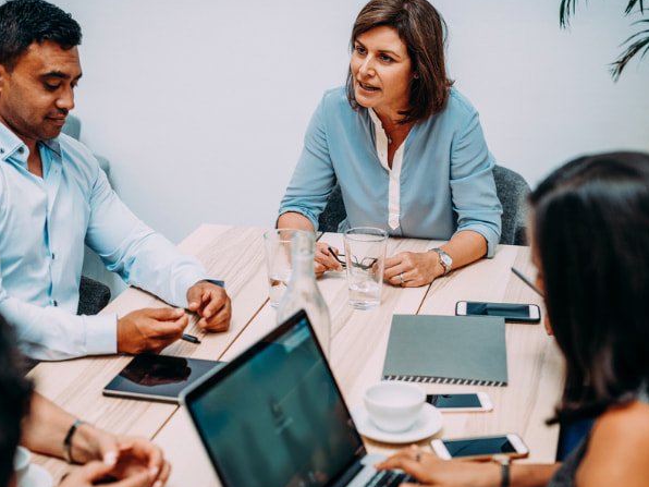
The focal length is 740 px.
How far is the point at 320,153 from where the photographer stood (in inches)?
91.5

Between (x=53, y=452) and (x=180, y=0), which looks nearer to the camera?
(x=53, y=452)

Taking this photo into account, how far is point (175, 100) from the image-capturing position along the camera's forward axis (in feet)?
10.8

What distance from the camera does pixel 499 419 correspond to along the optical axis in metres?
1.27

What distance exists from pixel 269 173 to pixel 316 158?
40.4 inches

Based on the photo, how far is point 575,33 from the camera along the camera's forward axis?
2.81 m

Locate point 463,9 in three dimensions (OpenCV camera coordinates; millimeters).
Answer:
(542, -914, 2881)

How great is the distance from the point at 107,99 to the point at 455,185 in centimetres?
185

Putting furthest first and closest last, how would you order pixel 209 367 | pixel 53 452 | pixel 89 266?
1. pixel 89 266
2. pixel 209 367
3. pixel 53 452

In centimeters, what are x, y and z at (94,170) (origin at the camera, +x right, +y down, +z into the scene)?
(-65, -20, 206)

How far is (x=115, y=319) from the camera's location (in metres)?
1.49

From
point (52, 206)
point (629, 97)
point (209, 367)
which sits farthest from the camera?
point (629, 97)

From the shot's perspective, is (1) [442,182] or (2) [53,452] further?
(1) [442,182]

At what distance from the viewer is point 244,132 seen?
129 inches

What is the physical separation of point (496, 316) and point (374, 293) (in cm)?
28

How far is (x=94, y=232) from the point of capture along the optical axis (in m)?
2.05

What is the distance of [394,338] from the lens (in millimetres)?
1537

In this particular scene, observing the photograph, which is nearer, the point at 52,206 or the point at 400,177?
the point at 52,206

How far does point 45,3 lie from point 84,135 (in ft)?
5.25

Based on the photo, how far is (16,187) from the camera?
1.79 meters

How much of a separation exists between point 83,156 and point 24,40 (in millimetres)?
370

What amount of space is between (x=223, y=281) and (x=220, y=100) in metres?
1.62

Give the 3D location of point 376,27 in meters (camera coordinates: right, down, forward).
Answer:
(0.15, -0.62, 2.12)
